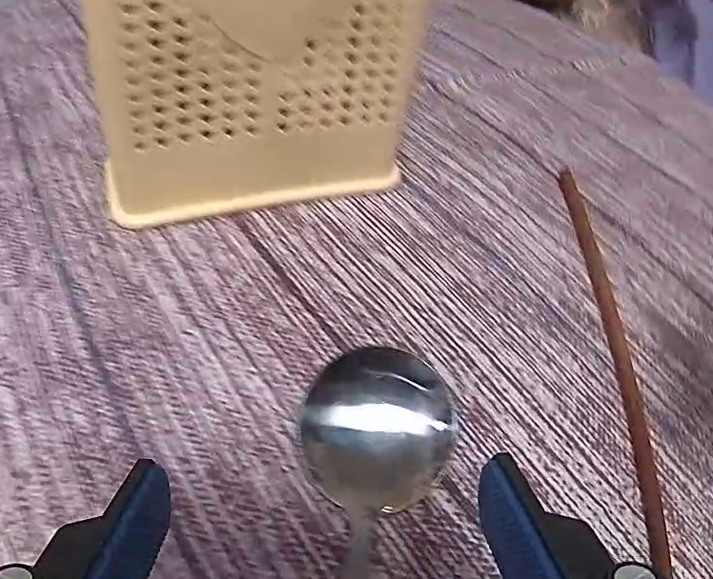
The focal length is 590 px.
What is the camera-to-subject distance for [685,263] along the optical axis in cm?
26.3

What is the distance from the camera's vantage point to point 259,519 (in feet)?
0.50

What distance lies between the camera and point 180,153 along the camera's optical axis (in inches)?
8.60

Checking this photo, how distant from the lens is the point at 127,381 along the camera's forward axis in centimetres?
17.8

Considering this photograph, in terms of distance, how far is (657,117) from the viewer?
391 millimetres

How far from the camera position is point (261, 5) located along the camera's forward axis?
184 mm

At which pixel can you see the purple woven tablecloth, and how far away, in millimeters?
(152, 343), 190 millimeters

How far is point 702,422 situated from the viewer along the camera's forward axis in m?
0.19

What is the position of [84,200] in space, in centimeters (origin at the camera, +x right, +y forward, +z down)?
(-12.2, 24.1, -4.1)

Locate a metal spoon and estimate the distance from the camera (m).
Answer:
[378, 433], 0.156 m

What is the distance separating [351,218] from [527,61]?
268 millimetres

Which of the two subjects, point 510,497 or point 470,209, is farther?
point 470,209

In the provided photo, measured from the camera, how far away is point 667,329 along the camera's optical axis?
8.97 inches

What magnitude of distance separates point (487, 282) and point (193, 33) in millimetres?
147

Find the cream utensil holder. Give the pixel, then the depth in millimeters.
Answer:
[257, 29], 190 millimeters

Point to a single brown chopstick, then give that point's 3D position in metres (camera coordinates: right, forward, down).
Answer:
(620,359), at (0.104, 0.211, 0.026)

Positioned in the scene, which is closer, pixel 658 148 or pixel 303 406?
pixel 303 406

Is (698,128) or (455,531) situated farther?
(698,128)

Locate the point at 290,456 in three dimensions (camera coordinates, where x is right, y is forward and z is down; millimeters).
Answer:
(-19, 167, 50)

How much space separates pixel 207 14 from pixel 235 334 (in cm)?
11.2

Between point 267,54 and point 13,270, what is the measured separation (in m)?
0.13
